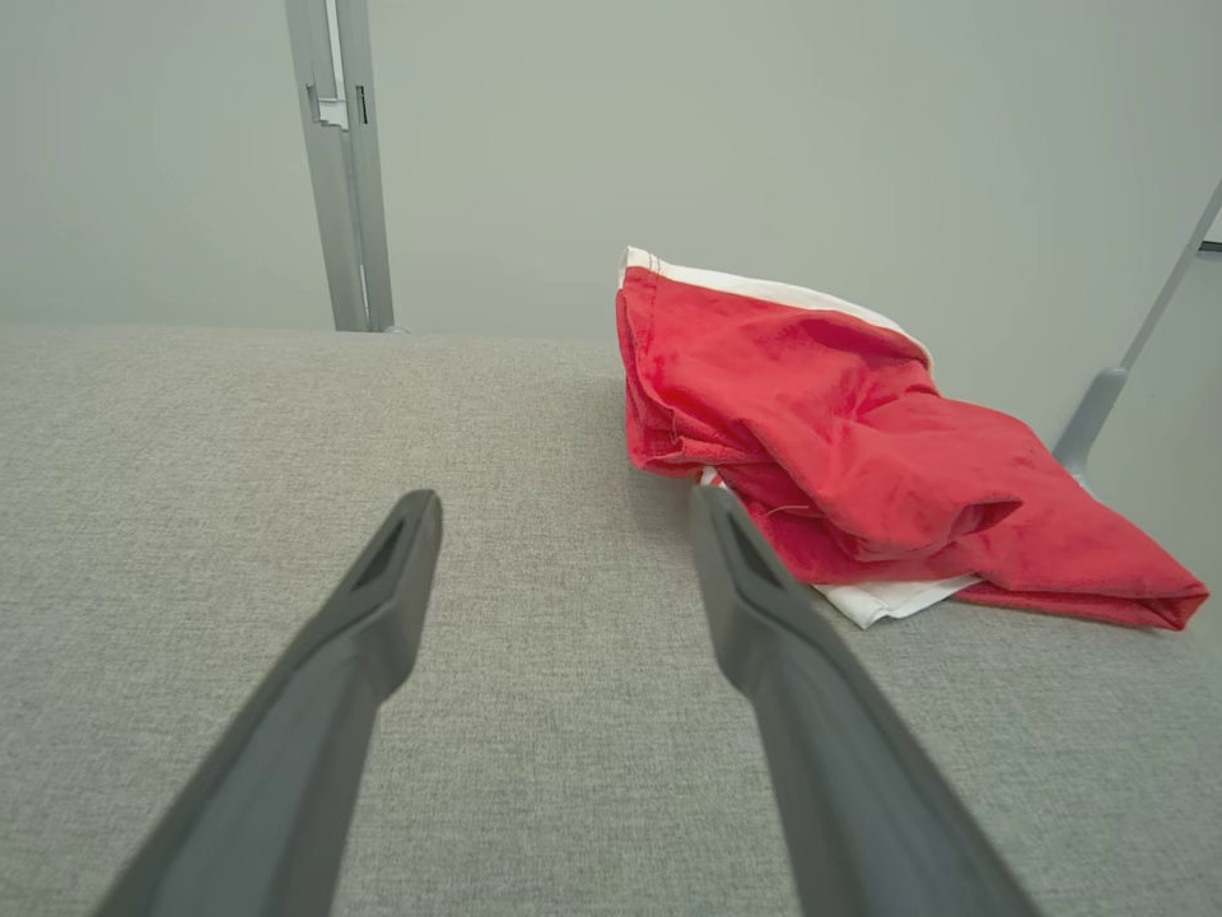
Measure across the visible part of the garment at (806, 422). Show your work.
True span: about 24.2 cm
Endpoints: (618, 292), (1089, 617)
Apparent span = sqrt((1089 - 618)^2 + (617 - 292)^2) = 572 px
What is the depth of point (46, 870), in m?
0.154
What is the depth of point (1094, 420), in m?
0.814
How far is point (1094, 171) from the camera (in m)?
0.624
